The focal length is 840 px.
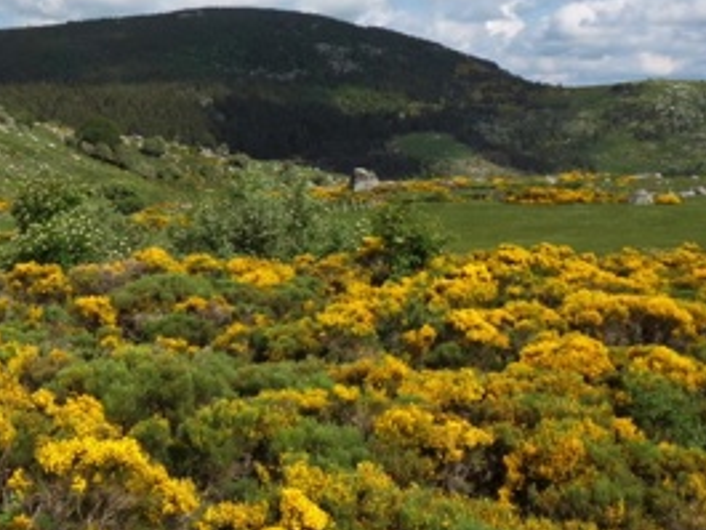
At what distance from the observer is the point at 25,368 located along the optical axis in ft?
30.1

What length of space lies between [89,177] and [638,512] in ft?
194

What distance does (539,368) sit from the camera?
10.8 m

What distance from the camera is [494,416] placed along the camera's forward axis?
9.09 meters

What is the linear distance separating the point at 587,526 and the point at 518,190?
28.4 m

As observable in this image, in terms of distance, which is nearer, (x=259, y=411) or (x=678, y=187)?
(x=259, y=411)

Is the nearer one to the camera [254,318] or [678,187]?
[254,318]

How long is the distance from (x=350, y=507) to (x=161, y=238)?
692 inches

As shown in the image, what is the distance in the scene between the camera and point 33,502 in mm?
5834

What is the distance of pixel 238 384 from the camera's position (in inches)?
382

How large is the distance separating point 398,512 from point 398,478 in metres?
1.32

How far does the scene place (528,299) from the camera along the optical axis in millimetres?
14087

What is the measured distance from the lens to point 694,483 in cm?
792

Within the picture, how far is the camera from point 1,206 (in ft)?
127

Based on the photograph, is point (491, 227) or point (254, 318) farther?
point (491, 227)

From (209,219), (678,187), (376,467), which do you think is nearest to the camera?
(376,467)

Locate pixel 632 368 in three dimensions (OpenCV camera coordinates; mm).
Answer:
(3175, 1236, 10554)

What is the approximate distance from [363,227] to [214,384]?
1429cm

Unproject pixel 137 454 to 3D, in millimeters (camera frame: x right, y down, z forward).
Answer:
(-1591, 1398, 5950)

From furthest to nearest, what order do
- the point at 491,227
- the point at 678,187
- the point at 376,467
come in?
1. the point at 678,187
2. the point at 491,227
3. the point at 376,467

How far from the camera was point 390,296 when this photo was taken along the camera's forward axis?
45.2ft

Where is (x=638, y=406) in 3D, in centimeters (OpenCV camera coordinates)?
(303, 156, 986)

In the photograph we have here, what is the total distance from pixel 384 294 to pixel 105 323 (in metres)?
4.59
